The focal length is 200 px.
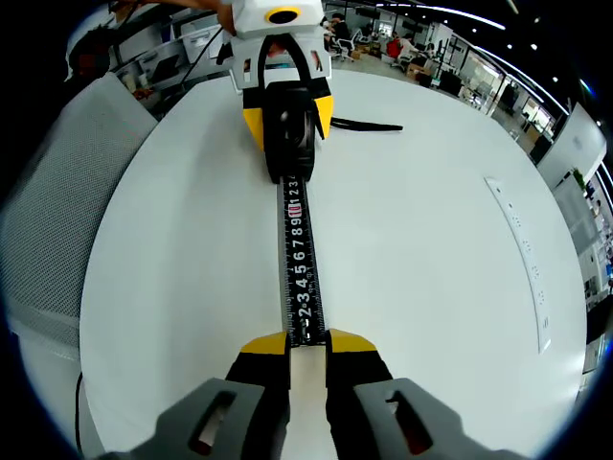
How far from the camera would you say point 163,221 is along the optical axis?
0.163 m

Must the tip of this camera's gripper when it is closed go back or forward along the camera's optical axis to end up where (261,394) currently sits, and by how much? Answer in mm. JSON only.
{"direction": "back", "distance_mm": 75}

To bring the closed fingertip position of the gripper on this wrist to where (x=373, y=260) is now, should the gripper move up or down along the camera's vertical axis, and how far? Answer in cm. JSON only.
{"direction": "up", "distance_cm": 4.4}

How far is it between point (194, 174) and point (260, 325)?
6.85 inches

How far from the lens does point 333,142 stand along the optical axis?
227 mm

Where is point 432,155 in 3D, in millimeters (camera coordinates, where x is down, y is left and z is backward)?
(-118, -176, -235)

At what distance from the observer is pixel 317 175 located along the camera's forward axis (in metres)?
0.196

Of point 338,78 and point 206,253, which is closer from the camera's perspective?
point 206,253

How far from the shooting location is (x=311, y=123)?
0.481ft

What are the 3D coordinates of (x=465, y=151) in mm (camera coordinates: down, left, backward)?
(-157, -284, -263)

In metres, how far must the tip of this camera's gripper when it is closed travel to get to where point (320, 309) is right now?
0.016

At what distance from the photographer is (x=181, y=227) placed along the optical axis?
161 millimetres

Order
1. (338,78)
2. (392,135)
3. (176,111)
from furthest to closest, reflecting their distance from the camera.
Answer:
1. (338,78)
2. (176,111)
3. (392,135)

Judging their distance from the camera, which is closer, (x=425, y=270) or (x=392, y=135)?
(x=425, y=270)

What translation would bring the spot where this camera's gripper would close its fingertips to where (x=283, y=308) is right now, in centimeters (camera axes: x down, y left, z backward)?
(-1.3, 2.2, -0.9)

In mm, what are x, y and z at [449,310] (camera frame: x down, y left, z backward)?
(62, -120, -135)

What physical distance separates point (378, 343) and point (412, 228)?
4.22 inches

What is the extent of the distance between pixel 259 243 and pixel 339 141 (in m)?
0.162

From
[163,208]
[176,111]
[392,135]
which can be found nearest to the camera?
[163,208]

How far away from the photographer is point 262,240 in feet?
0.523

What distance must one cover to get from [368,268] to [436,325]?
0.077 meters

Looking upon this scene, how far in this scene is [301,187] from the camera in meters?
0.171

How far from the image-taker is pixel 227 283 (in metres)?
0.141

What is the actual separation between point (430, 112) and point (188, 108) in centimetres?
51.1

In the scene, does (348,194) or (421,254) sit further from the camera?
(348,194)

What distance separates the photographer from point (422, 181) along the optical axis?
0.673 ft

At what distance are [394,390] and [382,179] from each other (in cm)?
19.4
